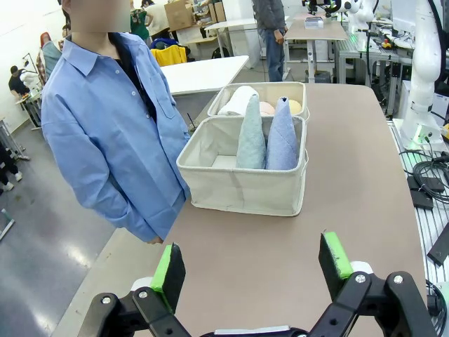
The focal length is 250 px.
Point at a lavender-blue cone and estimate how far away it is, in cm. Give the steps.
Position in the image: (282, 137)
Opposite edges: (269, 133), (295, 134)
Size in the image = √((295 − 269)² + (134 − 133)²) = 26 px
True size ≈ 6.2 cm
Distance from the camera = focal length × true size / size in the image = 250 × 6.2 / 26 = 59.6 cm
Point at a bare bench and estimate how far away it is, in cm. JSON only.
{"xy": [351, 175], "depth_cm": 62.5}
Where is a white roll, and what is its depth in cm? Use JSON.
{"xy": [238, 102], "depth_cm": 76.4}
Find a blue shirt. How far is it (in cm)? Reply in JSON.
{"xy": [104, 126], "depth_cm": 48.0}
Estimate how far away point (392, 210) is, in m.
0.514
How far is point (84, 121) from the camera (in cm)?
45.3
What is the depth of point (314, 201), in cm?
58.8
